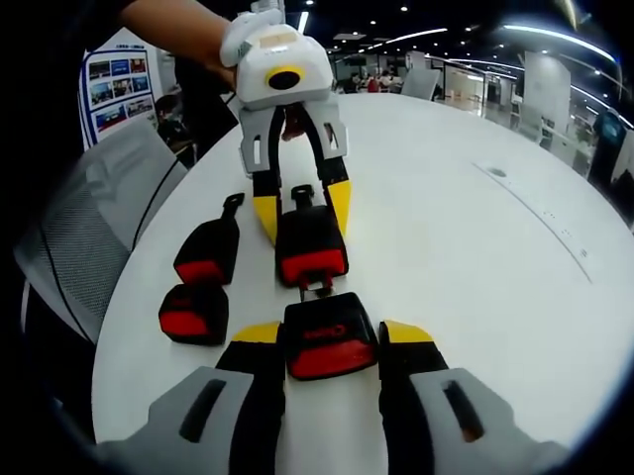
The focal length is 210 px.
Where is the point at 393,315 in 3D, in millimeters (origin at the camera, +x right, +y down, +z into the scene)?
(48, 56, 130)

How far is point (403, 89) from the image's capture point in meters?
1.416

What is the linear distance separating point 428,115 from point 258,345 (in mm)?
867

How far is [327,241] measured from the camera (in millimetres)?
147

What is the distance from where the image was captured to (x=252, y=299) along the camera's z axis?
15.2 cm

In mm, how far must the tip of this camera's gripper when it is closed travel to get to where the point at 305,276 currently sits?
42

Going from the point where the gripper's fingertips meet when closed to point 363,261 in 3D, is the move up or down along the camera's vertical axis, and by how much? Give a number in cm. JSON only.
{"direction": "up", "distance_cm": 3.8}

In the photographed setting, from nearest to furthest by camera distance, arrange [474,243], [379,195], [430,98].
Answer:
[474,243]
[379,195]
[430,98]

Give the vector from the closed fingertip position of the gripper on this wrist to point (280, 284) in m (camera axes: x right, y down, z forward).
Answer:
(-0.038, -0.021, 0.035)

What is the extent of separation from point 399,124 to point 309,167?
0.375m

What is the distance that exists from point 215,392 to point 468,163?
43.8 centimetres

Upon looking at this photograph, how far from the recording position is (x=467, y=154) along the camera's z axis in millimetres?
340

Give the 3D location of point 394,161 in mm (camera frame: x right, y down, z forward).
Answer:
(117, -117, 318)

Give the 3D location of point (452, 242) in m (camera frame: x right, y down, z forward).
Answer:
(0.121, 0.010, 0.171)

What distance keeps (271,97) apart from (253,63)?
3.2 centimetres

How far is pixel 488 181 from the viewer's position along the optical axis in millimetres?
254

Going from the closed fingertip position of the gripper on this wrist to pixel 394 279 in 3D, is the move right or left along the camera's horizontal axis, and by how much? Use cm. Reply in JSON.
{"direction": "right", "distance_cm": 5.1}

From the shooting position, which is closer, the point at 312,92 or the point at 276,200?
the point at 312,92

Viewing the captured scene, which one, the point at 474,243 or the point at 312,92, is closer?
the point at 312,92

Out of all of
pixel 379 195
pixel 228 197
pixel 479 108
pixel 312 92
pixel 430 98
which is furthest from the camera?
pixel 479 108

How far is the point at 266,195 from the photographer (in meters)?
0.173

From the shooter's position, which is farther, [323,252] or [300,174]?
[300,174]

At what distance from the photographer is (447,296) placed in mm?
132

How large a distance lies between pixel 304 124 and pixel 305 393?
0.209 metres

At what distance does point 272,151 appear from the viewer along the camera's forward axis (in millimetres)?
173

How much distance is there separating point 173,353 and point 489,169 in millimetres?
508

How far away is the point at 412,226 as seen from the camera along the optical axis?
19.5 cm
